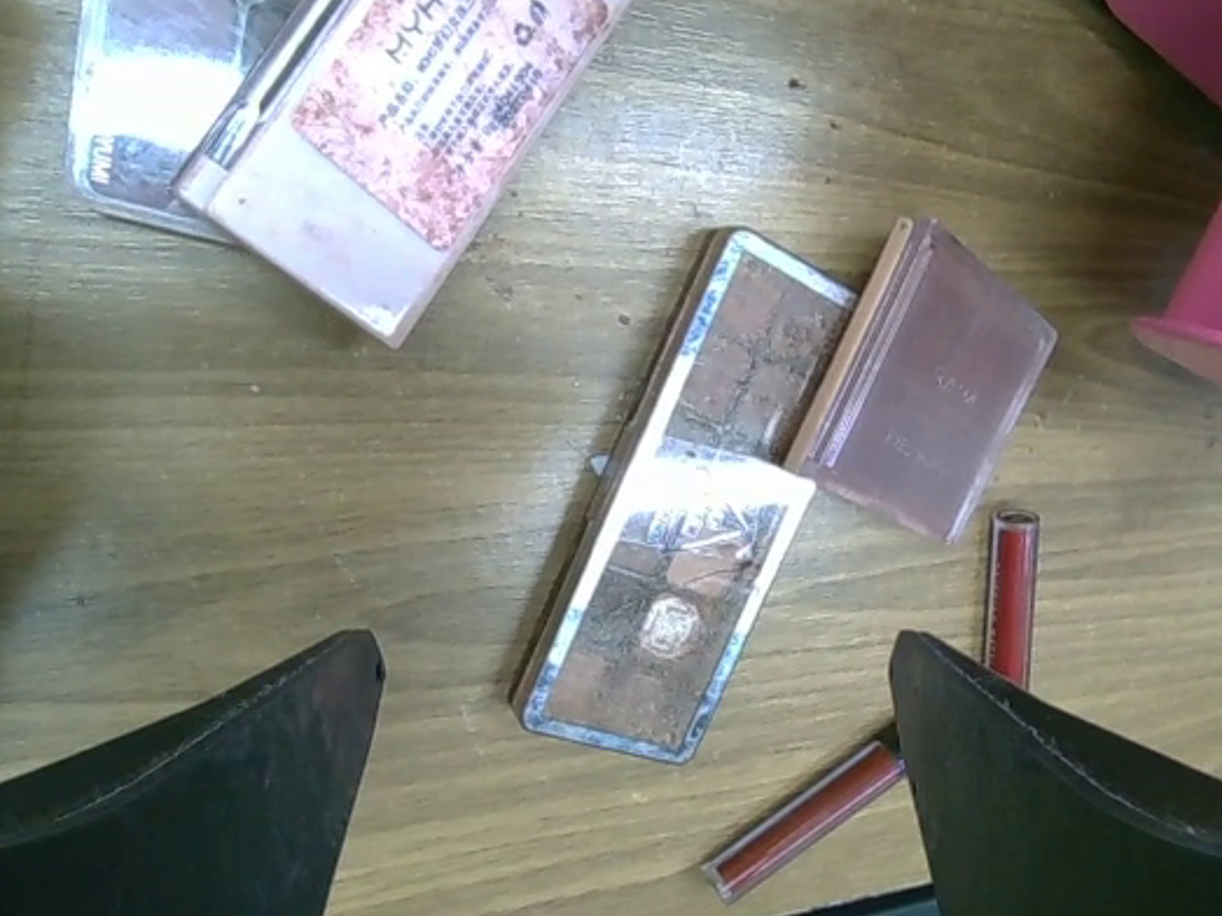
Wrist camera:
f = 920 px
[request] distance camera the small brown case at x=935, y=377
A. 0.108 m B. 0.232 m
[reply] B
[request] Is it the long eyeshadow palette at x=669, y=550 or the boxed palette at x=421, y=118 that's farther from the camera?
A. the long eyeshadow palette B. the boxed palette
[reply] A
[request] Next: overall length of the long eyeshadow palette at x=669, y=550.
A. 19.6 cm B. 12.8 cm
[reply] B
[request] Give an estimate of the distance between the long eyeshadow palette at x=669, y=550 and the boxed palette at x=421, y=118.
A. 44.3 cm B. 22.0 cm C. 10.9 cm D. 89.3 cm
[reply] C
